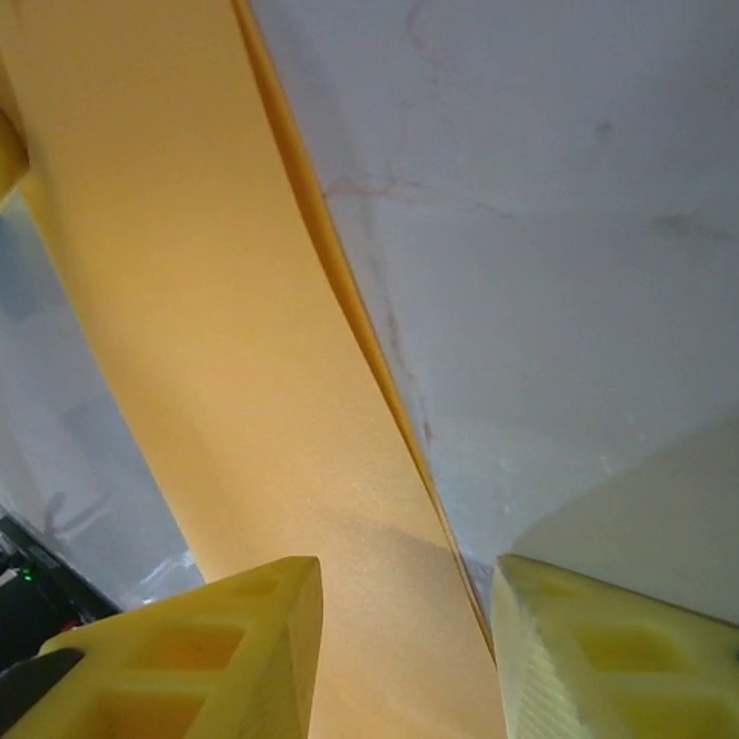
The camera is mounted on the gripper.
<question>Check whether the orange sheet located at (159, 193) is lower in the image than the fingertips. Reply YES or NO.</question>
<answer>NO.</answer>
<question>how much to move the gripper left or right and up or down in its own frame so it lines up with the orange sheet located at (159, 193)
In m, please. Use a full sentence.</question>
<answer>It's 0.041 metres to the left and 0.054 metres up in the gripper's frame.</answer>
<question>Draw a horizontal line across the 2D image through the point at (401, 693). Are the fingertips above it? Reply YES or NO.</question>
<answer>YES.</answer>
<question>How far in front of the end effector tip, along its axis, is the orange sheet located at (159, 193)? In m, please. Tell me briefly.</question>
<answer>0.032 metres.</answer>
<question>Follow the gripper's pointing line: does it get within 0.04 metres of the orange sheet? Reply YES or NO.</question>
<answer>NO</answer>
